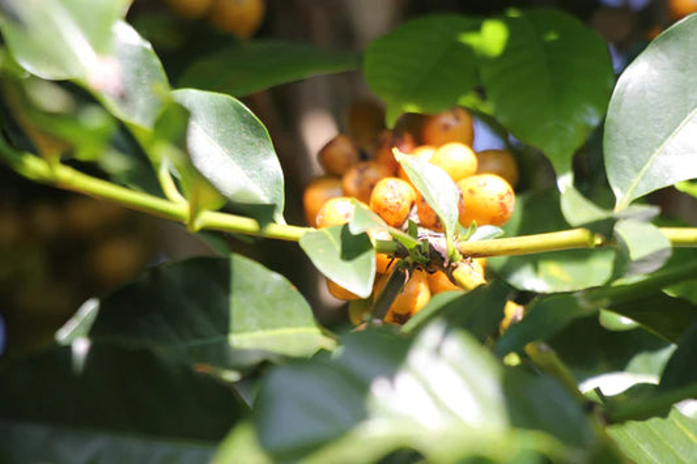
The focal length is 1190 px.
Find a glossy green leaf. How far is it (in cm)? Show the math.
Position in the image: (205, 313)
Opposite edges: (69, 320), (313, 318)
Apparent span = √((313 − 69)² + (320 − 318)²) = 244 px
Real span ≈ 6.0 cm
Distance = focal length × real span ÷ apparent span = 1190 × 6.0 ÷ 244 = 29.3 cm
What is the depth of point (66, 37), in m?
0.226
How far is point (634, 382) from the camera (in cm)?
31.8
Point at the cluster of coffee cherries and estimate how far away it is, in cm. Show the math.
Position in the image: (408, 204)
Opposite edges: (327, 280), (502, 149)
Apparent span = √((502 − 327)² + (280 − 149)²) = 219 px
Real span ≈ 6.1 cm
Distance = focal length × real span ÷ apparent span = 1190 × 6.1 ÷ 219 = 33.1 cm
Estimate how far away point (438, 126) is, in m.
0.362
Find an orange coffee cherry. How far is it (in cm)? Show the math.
Position in the image: (487, 200)
Opposite edges: (462, 194), (513, 207)
Apparent span = √((513 − 462)² + (207 − 194)²) = 53 px
Real span ≈ 1.4 cm
Distance = focal length × real span ÷ apparent span = 1190 × 1.4 ÷ 53 = 31.4 cm
